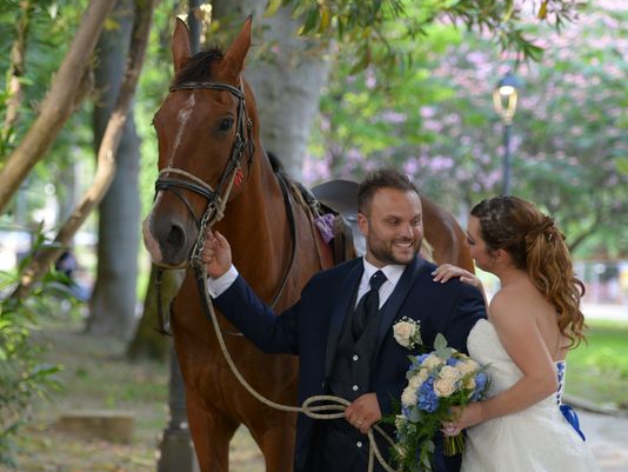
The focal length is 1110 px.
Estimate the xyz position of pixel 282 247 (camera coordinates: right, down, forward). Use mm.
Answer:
(-139, 53, 4954)

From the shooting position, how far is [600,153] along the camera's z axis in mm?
25769

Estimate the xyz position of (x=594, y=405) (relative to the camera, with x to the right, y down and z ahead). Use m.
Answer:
(3.49, 2.10, 13.73)

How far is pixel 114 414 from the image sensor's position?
412 inches

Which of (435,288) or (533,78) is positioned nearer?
(435,288)

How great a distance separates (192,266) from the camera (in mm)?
4143

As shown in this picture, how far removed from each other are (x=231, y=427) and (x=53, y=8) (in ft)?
14.3

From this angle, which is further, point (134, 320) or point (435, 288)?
point (134, 320)

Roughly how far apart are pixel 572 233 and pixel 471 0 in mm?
35849

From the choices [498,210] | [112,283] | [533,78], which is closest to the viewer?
[498,210]

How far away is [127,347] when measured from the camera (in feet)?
52.0

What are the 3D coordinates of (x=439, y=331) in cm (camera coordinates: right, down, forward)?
(44, 34, 391)

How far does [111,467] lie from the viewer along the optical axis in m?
9.11

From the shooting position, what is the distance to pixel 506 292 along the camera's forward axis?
3.79 metres

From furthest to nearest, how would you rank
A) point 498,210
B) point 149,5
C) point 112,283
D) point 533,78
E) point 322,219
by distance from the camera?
1. point 533,78
2. point 112,283
3. point 149,5
4. point 322,219
5. point 498,210

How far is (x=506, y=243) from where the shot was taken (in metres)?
3.85

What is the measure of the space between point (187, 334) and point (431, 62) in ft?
64.8

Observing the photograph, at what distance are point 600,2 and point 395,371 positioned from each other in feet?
70.3

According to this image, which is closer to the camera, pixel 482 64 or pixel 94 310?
pixel 94 310

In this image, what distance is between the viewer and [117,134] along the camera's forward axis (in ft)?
23.8

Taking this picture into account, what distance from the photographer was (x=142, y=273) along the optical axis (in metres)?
54.6

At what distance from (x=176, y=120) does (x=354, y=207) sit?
2.43 metres

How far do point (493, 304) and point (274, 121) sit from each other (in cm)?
576
